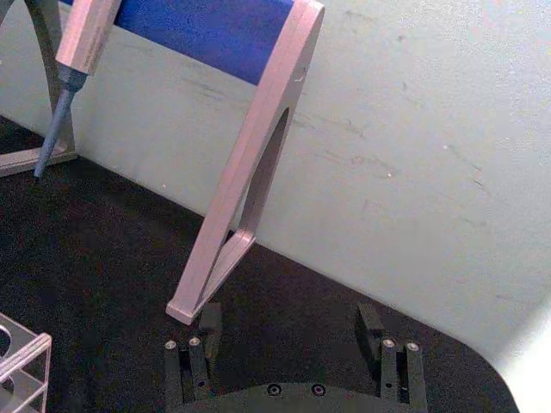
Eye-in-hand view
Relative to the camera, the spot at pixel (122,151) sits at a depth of forty-seven centimetres.
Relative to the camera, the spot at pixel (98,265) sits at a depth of thirty-two centimetres.
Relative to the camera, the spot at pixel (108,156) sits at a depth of forty-eight centimetres.
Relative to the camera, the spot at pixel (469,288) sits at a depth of forty centimetres.
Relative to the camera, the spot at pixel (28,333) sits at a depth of seventeen centimetres.
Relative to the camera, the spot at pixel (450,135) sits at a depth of thirty-five centimetres.
